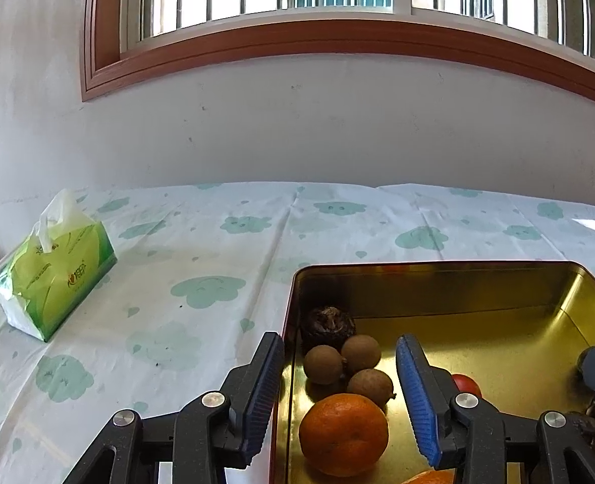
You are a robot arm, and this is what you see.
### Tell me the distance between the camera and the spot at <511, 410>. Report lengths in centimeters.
13.3 centimeters.

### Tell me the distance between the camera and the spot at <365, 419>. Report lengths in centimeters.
11.8 centimeters.

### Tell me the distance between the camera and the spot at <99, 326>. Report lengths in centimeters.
22.4 centimeters.

